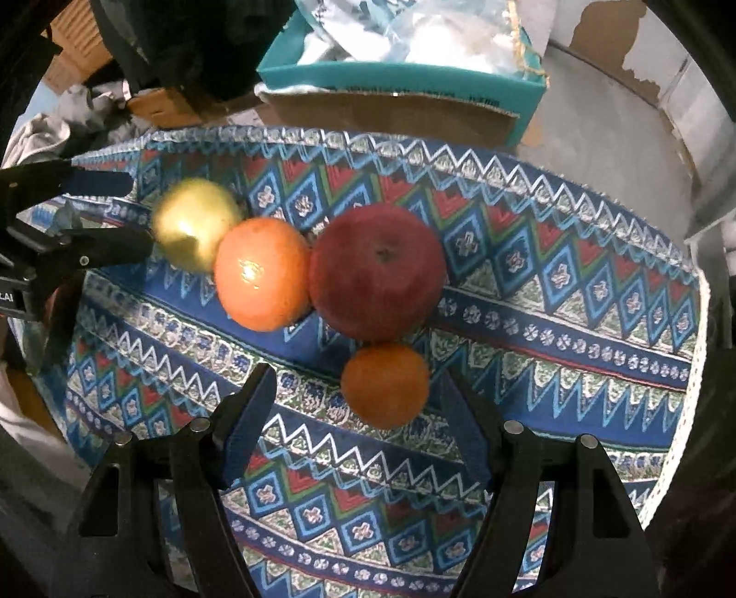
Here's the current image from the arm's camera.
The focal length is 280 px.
<question>To widen the gap between the small orange @ 261,262 and the red apple by nudging only the red apple, which side of the red apple do you touch, left or right, in the camera's view?
Options: right | left</question>
<answer>left</answer>
<question>To make the centring error on the woven-looking patterned cloth @ 568,312 worse, should the camera be rotated left or right?
Options: left | right</question>
<answer>left</answer>
